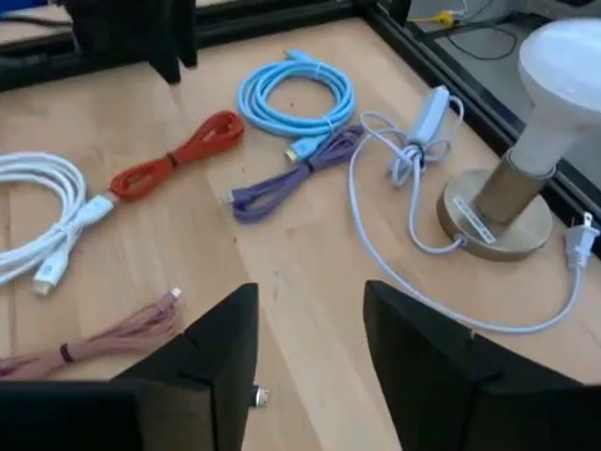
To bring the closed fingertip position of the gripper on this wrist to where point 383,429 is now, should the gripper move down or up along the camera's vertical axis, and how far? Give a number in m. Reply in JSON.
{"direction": "down", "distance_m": 0.124}

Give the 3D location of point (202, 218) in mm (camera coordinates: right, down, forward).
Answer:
(-94, -6, 378)

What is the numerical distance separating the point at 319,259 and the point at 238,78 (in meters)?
0.28

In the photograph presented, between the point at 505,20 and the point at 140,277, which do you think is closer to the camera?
the point at 140,277

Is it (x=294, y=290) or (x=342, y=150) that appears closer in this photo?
(x=294, y=290)

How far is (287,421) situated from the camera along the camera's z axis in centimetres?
28.4

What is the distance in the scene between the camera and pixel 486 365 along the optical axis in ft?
0.21

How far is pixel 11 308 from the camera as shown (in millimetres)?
312

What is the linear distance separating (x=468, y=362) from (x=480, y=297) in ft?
1.04

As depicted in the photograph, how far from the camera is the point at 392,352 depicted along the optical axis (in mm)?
87

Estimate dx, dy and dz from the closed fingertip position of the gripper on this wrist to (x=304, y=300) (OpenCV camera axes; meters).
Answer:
(0.001, 0.043, 0.229)

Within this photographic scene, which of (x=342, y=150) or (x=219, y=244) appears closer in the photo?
(x=219, y=244)

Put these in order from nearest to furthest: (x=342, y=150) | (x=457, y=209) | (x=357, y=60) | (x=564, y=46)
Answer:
(x=564, y=46)
(x=457, y=209)
(x=342, y=150)
(x=357, y=60)

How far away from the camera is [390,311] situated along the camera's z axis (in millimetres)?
87

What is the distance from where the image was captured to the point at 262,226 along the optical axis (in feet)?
1.24

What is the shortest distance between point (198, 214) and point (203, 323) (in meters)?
0.32

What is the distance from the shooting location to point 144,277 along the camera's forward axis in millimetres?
339

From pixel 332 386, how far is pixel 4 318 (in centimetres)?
26.6

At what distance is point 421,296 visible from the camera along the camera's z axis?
0.35 m

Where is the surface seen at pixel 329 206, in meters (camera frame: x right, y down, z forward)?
(0.028, -0.019, 0.398)

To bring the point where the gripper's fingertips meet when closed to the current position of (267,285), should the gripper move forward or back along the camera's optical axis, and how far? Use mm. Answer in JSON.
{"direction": "forward", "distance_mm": 234}

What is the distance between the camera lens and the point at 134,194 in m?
0.38

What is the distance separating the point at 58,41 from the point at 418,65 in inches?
18.45

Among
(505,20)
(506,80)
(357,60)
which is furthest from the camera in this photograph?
(505,20)

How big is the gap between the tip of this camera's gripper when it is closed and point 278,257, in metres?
0.25

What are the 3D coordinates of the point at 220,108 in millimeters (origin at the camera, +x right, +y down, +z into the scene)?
(-95, -138, 472)

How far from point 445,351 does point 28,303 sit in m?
0.35
